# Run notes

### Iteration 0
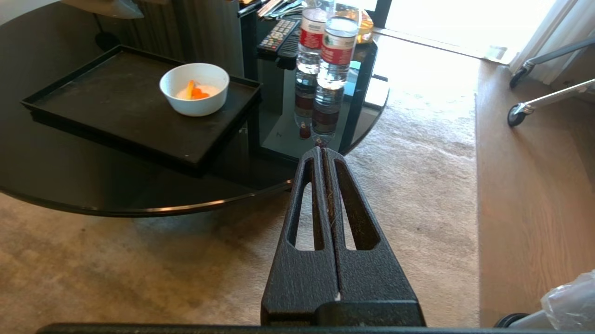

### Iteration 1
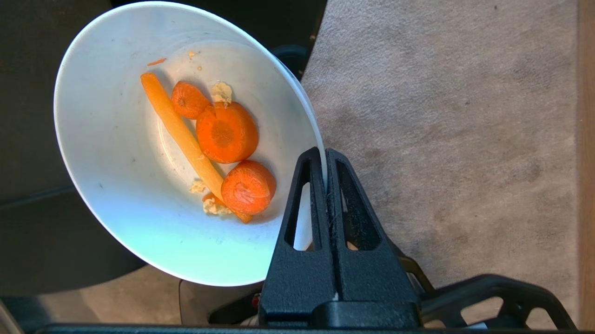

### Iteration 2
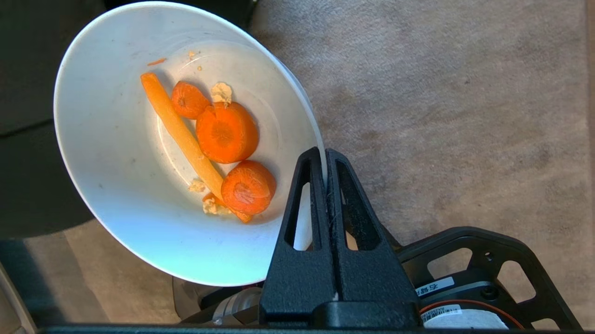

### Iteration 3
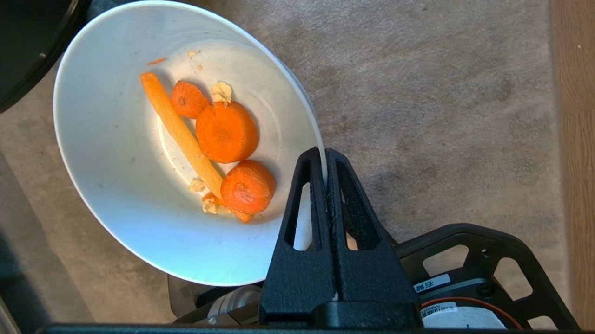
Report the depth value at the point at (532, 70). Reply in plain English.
The distance between the lens and the point at (532, 70) is 24.3 inches.
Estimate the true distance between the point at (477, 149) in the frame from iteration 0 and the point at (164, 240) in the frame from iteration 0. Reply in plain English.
The point at (477, 149) in the frame from iteration 0 and the point at (164, 240) in the frame from iteration 0 are 47.2 inches apart.
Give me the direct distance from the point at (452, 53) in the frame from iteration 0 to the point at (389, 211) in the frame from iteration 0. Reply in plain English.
The point at (452, 53) in the frame from iteration 0 and the point at (389, 211) in the frame from iteration 0 sit about 50.1 inches from each other.
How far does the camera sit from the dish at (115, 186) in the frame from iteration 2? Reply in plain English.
The dish at (115, 186) in the frame from iteration 2 lies at roughly 5.8 inches from the camera.
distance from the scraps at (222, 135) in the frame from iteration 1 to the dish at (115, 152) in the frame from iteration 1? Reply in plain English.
Measured in 3D, the distance from the scraps at (222, 135) in the frame from iteration 1 to the dish at (115, 152) in the frame from iteration 1 is 2.2 inches.
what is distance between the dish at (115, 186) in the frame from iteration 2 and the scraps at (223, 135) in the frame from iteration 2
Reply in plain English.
The distance separating the dish at (115, 186) in the frame from iteration 2 and the scraps at (223, 135) in the frame from iteration 2 is roughly 2.4 inches.
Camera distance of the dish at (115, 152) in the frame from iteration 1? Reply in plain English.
Measured from the camera, the dish at (115, 152) in the frame from iteration 1 is 5.9 inches away.
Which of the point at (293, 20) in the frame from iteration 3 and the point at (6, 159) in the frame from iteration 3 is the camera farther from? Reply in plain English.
For the point at (293, 20) in the frame from iteration 3 versus the point at (6, 159) in the frame from iteration 3, the deeper object is the point at (6, 159) in the frame from iteration 3.
